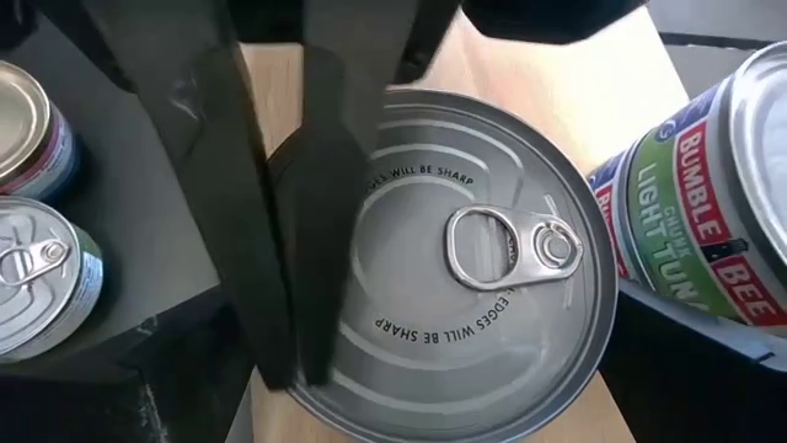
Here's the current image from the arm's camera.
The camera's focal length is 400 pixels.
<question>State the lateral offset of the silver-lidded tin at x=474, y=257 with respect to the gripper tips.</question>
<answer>right: 0.3 in</answer>
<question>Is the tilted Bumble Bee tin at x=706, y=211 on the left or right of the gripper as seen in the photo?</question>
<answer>right</answer>
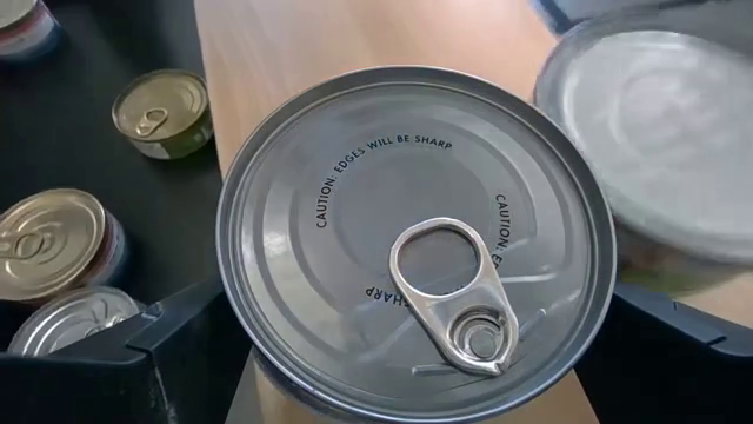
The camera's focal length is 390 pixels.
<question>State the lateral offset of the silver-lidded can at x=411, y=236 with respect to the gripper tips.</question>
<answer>left: 0.1 in</answer>
